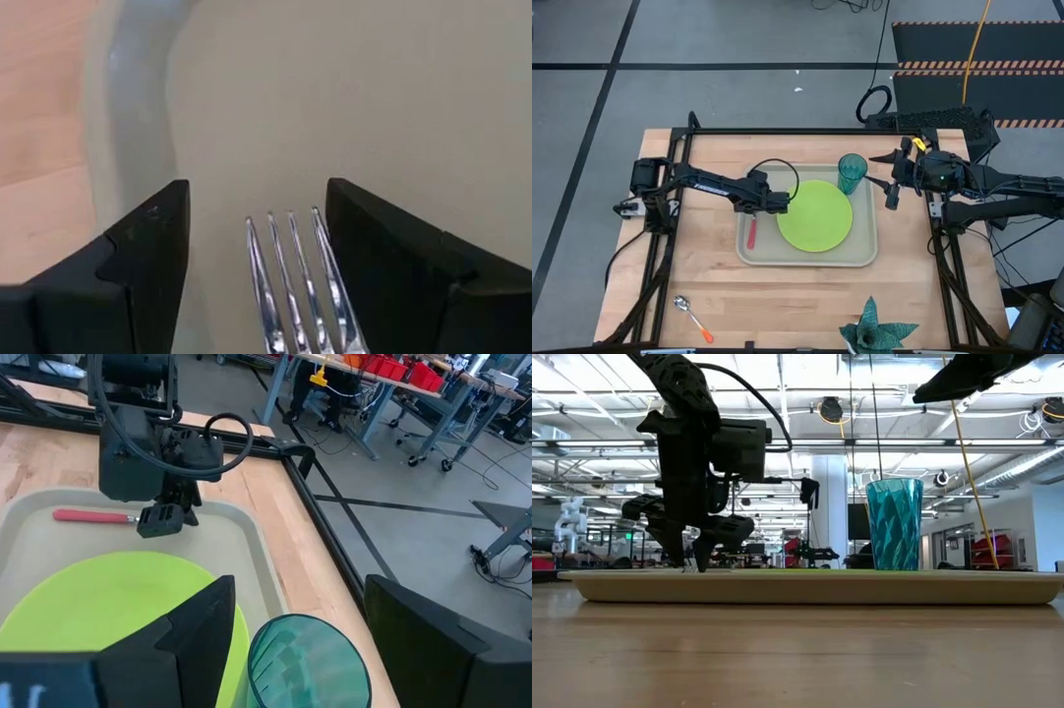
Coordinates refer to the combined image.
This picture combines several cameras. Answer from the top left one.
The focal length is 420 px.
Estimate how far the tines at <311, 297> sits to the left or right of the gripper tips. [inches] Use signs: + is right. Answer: 0.6
